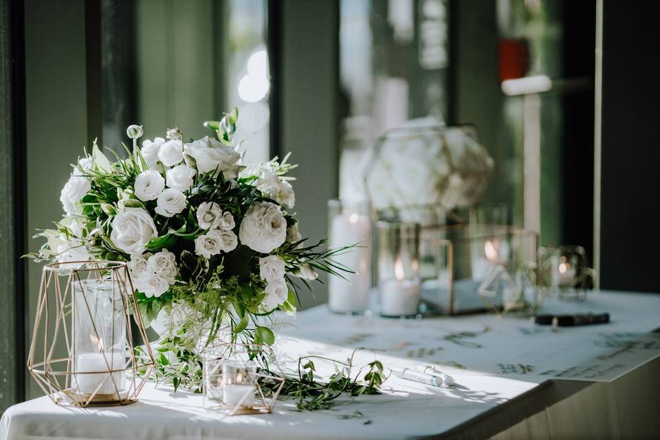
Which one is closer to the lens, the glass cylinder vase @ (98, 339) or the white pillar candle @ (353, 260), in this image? The glass cylinder vase.
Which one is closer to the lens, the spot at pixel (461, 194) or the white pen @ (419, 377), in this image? The white pen @ (419, 377).
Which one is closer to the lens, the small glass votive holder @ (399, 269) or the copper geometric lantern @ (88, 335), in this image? The copper geometric lantern.
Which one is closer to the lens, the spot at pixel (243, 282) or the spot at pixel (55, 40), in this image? The spot at pixel (243, 282).
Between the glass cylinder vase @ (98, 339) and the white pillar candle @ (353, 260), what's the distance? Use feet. 3.2 ft.
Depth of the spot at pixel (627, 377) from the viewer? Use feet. 6.1 ft.
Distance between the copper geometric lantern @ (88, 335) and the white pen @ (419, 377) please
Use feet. 1.7 ft.
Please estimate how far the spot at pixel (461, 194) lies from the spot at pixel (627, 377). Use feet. 2.5 ft.
